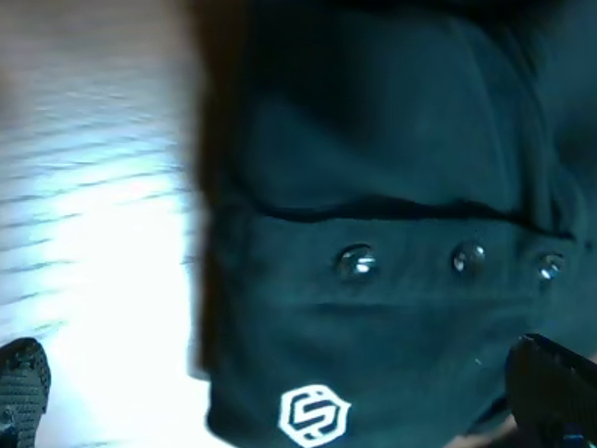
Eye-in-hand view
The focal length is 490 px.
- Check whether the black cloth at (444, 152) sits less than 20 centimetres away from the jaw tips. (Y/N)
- Y
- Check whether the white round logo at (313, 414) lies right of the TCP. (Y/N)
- Y
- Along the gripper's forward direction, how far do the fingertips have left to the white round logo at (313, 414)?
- Still 3.5 centimetres.
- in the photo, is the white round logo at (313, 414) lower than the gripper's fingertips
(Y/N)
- Y.
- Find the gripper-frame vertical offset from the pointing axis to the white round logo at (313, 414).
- It's 5.8 centimetres down in the gripper's frame.
